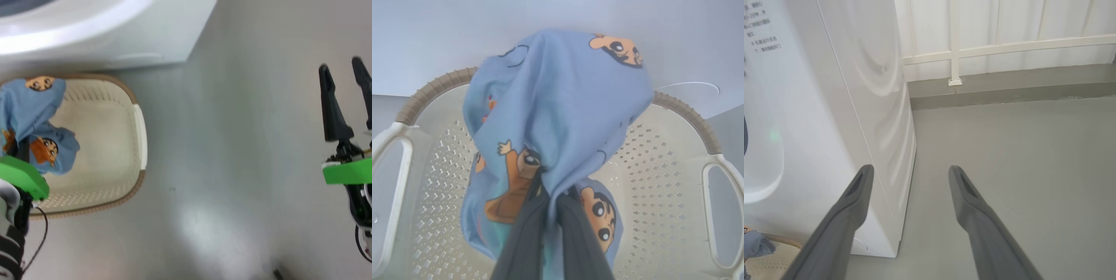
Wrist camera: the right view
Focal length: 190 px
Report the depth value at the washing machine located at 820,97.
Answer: Estimated at 17.1 cm.
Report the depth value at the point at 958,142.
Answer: Estimated at 70.4 cm.
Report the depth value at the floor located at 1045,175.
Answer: Estimated at 55.0 cm.
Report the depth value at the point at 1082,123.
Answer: Estimated at 71.2 cm.
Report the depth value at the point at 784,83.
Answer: Estimated at 16.2 cm.
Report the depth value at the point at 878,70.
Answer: Estimated at 29.6 cm.
